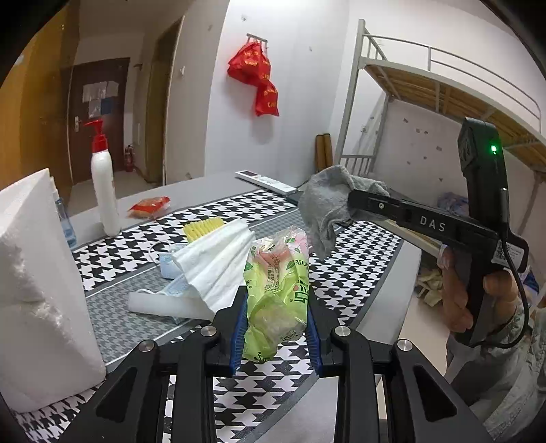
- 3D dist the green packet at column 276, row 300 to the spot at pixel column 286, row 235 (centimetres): 5
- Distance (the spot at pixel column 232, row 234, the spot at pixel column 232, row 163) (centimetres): 141
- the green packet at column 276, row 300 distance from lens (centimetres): 10
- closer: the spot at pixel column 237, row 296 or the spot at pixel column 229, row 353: spot at pixel column 229, row 353
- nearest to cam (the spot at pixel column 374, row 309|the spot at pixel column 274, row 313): spot at pixel column 274, row 313
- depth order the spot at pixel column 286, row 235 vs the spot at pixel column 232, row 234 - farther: spot at pixel column 232, row 234
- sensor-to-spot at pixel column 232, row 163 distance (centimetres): 151
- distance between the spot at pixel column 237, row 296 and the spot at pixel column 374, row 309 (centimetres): 22
